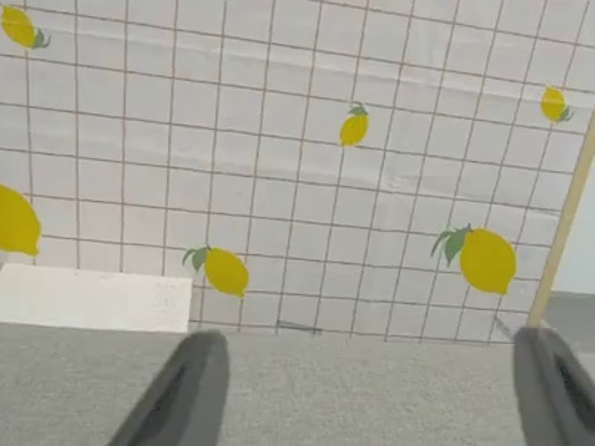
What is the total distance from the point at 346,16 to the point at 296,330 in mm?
398

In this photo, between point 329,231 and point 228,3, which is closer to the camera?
point 228,3

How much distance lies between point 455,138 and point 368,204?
13.1 cm

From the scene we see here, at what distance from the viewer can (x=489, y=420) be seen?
13.48 inches

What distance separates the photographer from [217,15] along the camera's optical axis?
31.61 inches

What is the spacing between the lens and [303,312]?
3.126ft

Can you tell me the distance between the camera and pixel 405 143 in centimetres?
87.3

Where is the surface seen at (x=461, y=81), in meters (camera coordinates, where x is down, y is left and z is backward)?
(-0.162, -0.189, -0.850)

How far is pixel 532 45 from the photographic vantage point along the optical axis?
2.757ft

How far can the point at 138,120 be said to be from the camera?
2.752 feet

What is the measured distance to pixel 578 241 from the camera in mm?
1137

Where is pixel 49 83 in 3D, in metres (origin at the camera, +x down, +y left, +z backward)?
(-0.148, 0.265, -0.814)

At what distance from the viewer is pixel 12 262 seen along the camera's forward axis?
894 mm

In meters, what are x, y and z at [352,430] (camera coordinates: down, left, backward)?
(0.095, -0.025, -0.324)

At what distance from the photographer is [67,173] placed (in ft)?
2.81

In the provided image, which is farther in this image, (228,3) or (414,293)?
(414,293)

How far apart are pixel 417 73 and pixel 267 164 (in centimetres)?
20.1

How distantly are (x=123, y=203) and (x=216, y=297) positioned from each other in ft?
0.54

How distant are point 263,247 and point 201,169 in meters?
0.12

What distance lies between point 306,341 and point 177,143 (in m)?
0.50
